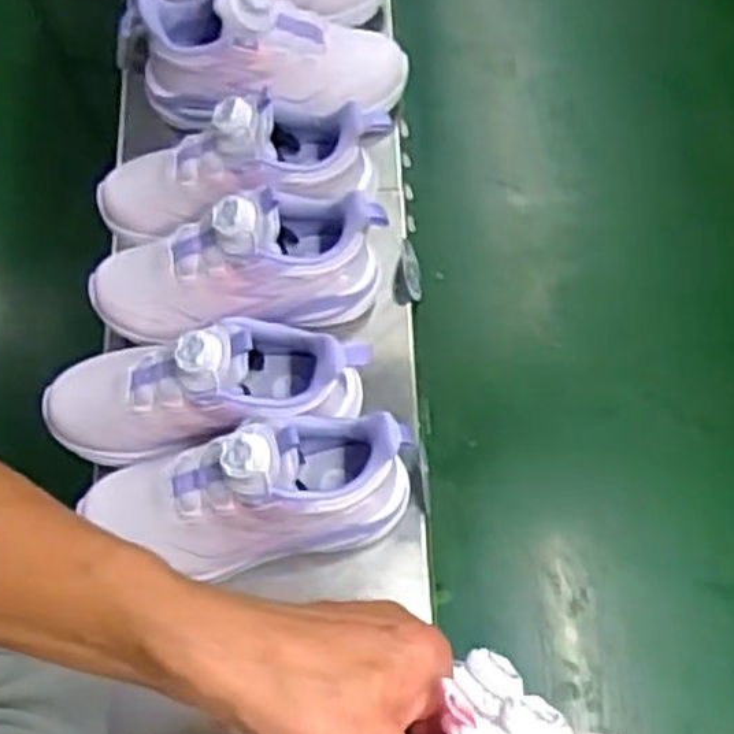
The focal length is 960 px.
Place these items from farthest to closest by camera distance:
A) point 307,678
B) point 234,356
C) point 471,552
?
point 471,552, point 234,356, point 307,678

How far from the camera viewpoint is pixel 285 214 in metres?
0.722

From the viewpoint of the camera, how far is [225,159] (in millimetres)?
728

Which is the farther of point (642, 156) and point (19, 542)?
point (642, 156)

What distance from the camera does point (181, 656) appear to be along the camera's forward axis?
343mm

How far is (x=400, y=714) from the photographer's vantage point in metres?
0.360

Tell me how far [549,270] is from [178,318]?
0.297 meters

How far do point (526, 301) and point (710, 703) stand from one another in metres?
0.324

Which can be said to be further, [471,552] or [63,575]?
[471,552]

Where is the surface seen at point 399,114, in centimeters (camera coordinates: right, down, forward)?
(2.7, -21.8, 86.0)

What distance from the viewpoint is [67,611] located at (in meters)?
0.356

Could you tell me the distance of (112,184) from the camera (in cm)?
78.7

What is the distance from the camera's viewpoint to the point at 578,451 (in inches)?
28.61

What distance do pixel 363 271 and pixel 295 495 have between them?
0.680 ft

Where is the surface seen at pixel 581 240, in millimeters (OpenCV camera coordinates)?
(173, -101, 800)

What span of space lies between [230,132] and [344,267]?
12.9cm

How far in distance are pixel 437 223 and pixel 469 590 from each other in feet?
1.028

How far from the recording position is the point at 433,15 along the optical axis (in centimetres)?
97.2

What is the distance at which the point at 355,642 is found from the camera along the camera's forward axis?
364 mm

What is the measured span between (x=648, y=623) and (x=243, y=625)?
407 millimetres

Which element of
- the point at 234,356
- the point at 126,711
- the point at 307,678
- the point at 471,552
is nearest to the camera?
the point at 307,678

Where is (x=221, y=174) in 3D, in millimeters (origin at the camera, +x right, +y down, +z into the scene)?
(-110, -142, 731)
